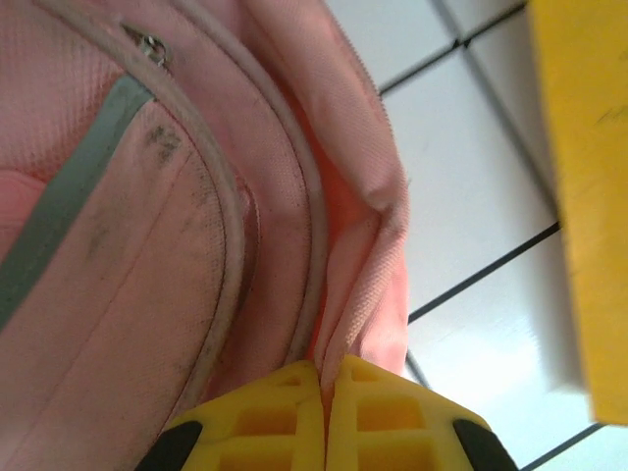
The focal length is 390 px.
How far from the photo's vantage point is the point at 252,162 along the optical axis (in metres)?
0.110

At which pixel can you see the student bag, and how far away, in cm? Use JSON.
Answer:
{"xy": [147, 245], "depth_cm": 11.2}

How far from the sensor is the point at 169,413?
10.9 cm

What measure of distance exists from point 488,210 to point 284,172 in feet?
0.407

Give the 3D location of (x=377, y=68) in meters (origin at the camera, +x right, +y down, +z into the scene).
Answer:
(0.031, -0.079, 0.181)

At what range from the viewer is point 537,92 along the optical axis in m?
0.185

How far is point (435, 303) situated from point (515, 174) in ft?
0.243

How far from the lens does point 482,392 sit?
0.193 meters

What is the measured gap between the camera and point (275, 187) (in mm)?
107

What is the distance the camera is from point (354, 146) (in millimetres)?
93

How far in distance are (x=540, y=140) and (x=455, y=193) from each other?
0.160 ft

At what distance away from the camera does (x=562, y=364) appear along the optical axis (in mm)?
194

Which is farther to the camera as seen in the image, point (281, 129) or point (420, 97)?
point (420, 97)

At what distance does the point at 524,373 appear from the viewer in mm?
193

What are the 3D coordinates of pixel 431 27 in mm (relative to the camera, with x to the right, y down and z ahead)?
(56, -99, 181)

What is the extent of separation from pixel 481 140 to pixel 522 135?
21 millimetres

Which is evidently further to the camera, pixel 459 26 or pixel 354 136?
pixel 459 26
